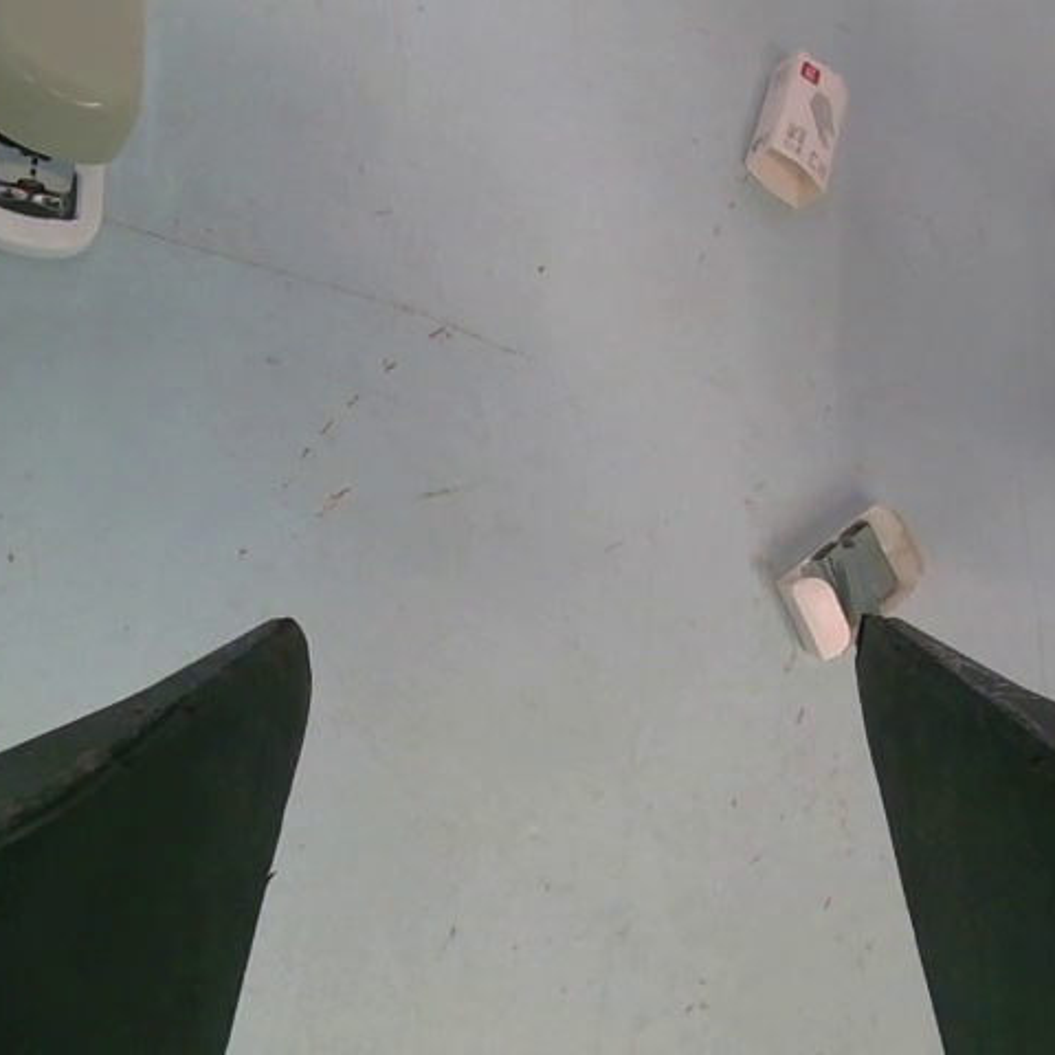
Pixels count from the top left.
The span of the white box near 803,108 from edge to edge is 3.1 cm.
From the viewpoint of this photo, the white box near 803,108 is 36.2 cm away.
